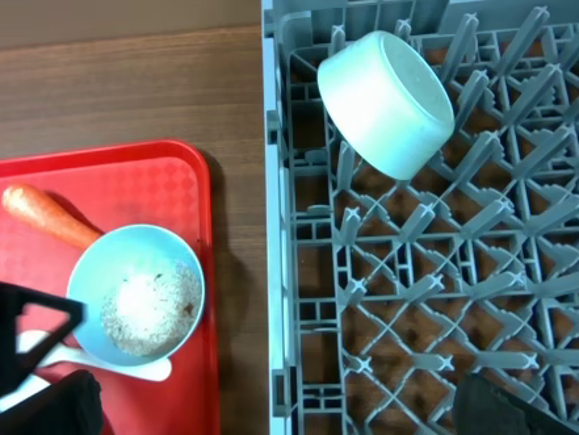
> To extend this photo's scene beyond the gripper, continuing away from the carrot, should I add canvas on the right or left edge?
right
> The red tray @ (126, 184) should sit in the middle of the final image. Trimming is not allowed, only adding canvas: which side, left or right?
left
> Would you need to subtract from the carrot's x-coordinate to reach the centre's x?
no
